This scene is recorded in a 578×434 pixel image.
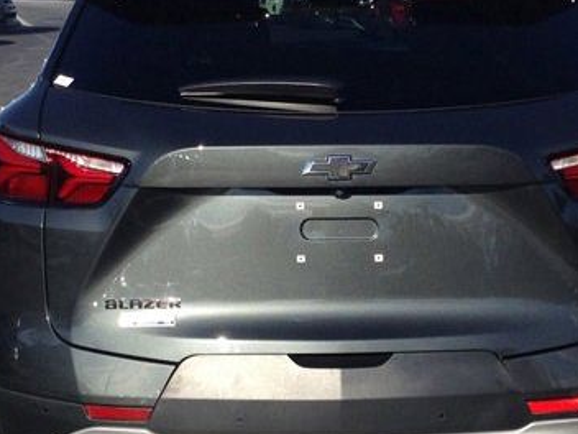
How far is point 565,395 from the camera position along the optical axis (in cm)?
284

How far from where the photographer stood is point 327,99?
286 cm

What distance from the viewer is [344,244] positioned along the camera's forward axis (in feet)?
9.17

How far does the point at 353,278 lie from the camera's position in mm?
2800

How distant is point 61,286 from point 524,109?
1.30 meters

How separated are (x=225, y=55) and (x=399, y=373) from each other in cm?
98

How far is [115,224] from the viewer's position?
285 centimetres

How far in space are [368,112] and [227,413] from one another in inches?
33.5

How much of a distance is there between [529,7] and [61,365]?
5.41 ft

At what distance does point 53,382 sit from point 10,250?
37 centimetres

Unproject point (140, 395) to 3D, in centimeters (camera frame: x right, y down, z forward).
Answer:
(-38, 46, 286)

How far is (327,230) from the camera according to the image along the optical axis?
2.79 metres

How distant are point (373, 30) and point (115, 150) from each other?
2.60 feet

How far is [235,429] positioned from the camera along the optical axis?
9.27 ft

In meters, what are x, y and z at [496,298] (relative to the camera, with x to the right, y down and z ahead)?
(0.54, 0.21, 2.79)

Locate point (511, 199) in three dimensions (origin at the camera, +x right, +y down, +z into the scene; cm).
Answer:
(57, -4, 278)

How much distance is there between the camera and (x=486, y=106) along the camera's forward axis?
2866 millimetres

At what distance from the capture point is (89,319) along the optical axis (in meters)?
2.89
